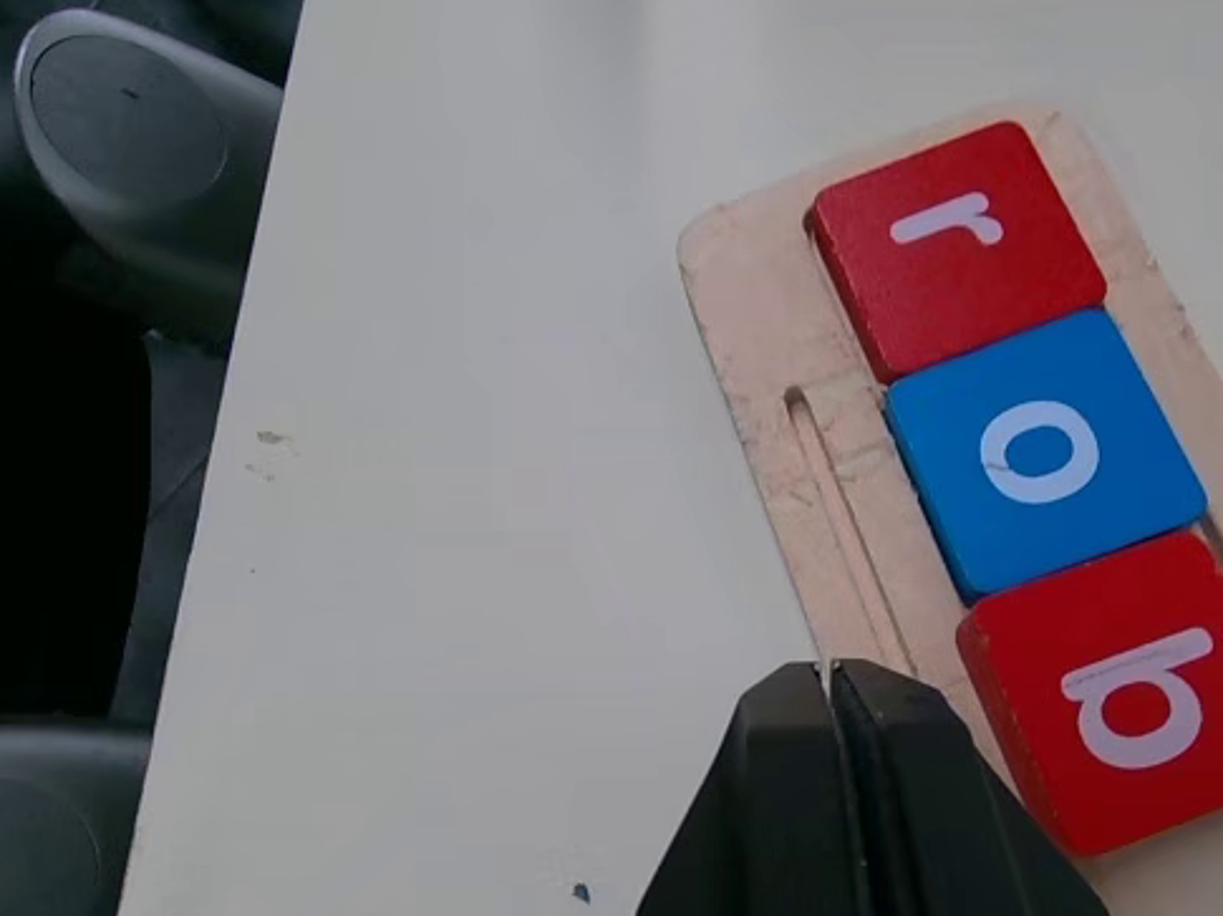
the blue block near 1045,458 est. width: 0.031 m
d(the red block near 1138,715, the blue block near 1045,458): 0.033 m
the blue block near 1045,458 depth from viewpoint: 0.119 m
